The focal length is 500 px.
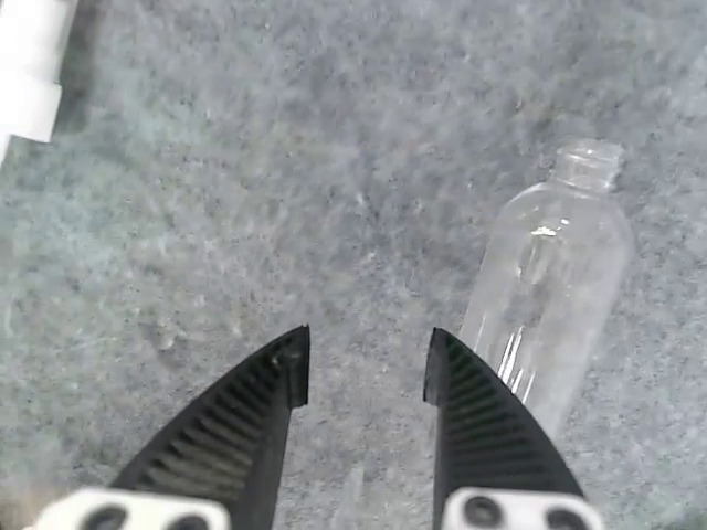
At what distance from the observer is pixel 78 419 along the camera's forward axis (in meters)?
0.180

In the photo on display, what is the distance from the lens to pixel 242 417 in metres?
0.099

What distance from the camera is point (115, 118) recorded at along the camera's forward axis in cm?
15.7

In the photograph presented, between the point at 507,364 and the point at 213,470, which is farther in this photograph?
the point at 507,364

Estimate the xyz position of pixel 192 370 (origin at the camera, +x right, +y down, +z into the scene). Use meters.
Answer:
(-0.062, 0.038, 0.181)

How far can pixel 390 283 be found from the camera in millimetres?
184

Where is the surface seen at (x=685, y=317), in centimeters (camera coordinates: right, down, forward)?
(13.3, 2.1, 20.7)

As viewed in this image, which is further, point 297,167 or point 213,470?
point 297,167

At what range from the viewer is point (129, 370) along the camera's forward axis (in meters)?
0.178

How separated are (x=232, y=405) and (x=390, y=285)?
92mm

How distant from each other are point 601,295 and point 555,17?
0.343 feet

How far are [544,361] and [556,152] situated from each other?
3.26 inches

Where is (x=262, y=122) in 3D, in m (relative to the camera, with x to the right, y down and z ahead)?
(-0.033, -0.047, 0.163)

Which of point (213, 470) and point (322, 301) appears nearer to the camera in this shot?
point (213, 470)

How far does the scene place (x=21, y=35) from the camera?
14.2cm

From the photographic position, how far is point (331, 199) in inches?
6.78

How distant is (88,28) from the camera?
15.0cm

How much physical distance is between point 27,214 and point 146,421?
0.082 meters

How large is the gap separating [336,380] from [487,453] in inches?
4.17

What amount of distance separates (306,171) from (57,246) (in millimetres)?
85

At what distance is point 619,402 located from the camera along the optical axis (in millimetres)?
213
